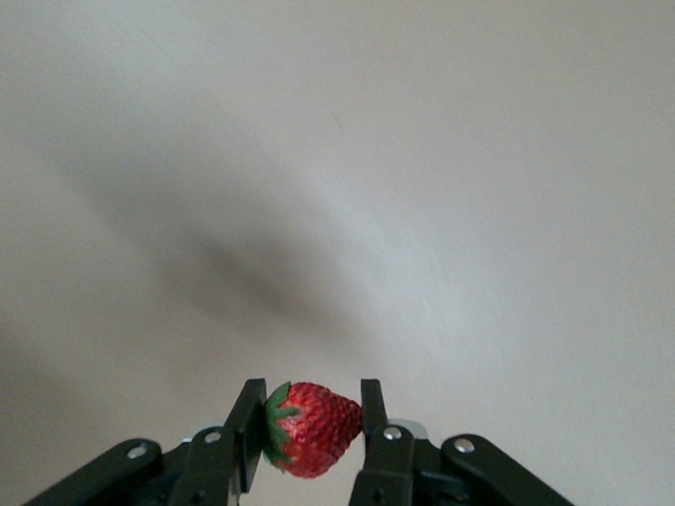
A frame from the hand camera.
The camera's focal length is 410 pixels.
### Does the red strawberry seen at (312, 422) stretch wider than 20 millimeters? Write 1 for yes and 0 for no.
1

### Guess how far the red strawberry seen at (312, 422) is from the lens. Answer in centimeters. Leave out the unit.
14.2

